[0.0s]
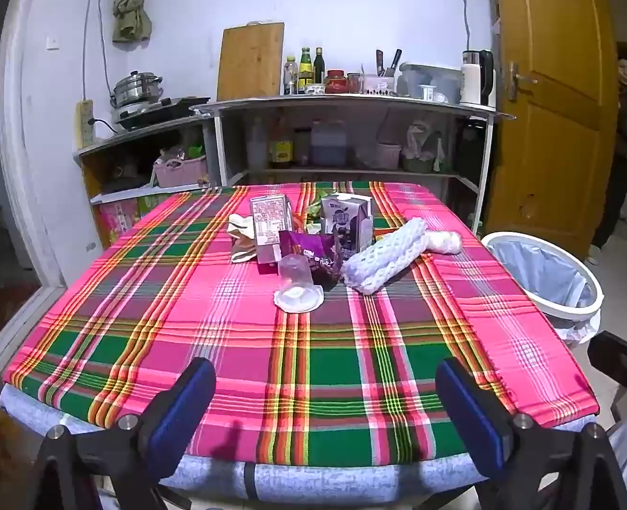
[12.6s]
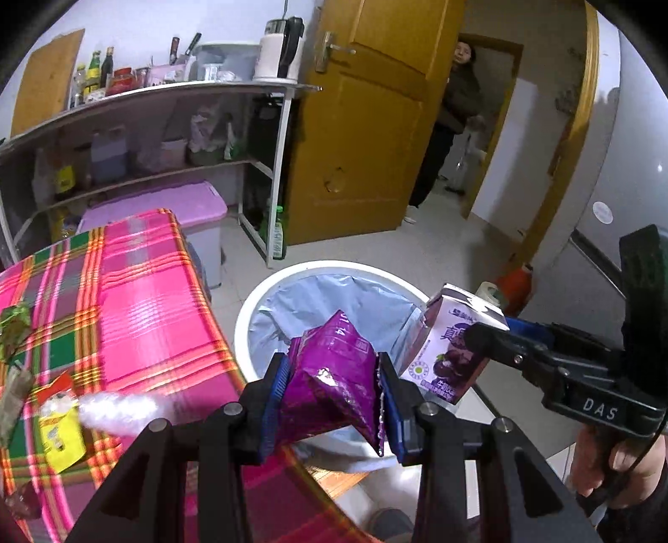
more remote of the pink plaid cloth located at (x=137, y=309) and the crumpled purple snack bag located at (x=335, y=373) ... pink plaid cloth
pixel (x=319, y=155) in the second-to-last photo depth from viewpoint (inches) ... 49.9
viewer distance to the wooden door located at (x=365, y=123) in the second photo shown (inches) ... 40.5
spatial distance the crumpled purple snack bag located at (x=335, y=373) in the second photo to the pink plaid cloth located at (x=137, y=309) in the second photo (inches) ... 7.7
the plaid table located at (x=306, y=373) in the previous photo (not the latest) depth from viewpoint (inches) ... 7.9
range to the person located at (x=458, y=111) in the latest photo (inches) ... 48.0
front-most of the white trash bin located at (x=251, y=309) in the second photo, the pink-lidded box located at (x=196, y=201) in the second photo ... white trash bin
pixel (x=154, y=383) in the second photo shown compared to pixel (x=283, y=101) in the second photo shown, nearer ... pixel (x=154, y=383) in the second photo shown
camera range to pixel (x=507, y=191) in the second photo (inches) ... 75.2
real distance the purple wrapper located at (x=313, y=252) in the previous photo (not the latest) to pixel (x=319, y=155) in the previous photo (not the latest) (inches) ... 43.1
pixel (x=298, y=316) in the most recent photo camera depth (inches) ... 13.2
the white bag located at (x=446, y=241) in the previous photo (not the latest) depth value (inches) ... 13.3
